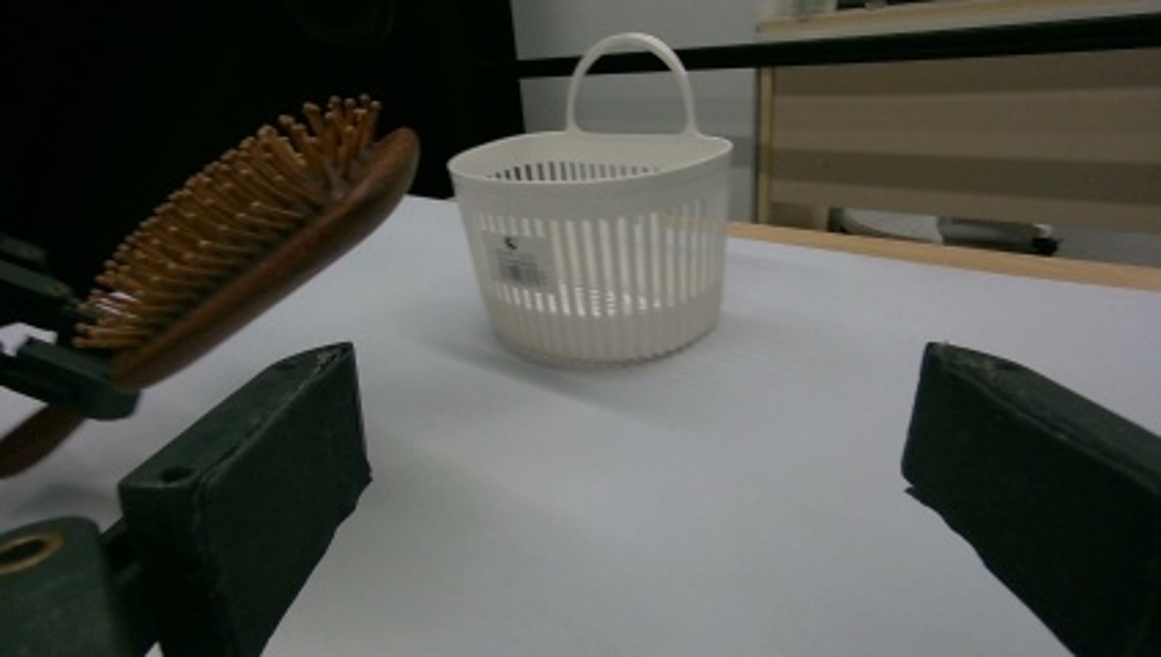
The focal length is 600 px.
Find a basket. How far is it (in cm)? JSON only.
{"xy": [595, 247], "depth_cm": 28.2}
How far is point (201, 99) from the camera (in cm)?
124.0
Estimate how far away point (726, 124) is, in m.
1.469
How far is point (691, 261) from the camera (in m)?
0.301
